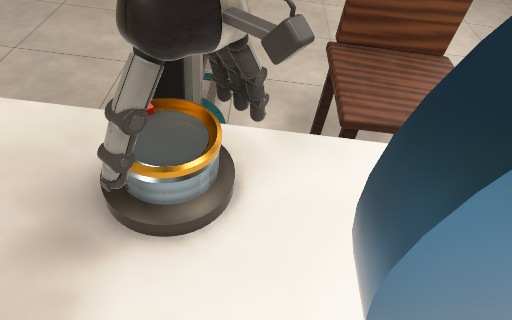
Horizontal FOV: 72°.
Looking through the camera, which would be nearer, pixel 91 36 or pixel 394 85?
pixel 394 85

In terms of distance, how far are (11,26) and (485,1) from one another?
3997 mm

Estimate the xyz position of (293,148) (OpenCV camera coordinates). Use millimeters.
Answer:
(52, -16, 493)

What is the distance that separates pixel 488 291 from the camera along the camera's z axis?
71mm

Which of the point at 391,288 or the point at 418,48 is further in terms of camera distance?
the point at 418,48

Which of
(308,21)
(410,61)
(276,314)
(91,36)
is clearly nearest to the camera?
(276,314)

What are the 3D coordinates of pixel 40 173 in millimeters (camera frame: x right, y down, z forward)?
(-253, 16, 414)

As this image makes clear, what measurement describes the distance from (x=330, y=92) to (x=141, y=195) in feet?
3.905

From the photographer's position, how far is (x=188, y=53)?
228 millimetres

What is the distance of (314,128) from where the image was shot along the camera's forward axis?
1570 millimetres

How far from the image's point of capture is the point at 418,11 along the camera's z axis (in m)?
1.232

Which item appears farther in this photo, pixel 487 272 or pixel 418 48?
pixel 418 48

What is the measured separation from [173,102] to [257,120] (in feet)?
0.372

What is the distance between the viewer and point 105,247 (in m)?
0.358

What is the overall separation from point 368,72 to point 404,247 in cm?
124.2

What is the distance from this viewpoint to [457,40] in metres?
2.717

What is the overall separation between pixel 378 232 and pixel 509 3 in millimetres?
4476

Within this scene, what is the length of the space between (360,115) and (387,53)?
1.445 feet

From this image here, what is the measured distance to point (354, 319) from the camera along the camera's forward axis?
33.6 centimetres

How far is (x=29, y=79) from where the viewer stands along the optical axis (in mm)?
1791

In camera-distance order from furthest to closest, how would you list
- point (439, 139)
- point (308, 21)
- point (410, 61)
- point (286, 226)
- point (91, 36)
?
1. point (308, 21)
2. point (91, 36)
3. point (410, 61)
4. point (286, 226)
5. point (439, 139)

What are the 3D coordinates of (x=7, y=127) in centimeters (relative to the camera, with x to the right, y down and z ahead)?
(-32.4, -4.2, 45.9)

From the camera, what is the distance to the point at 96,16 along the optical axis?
233.3 cm
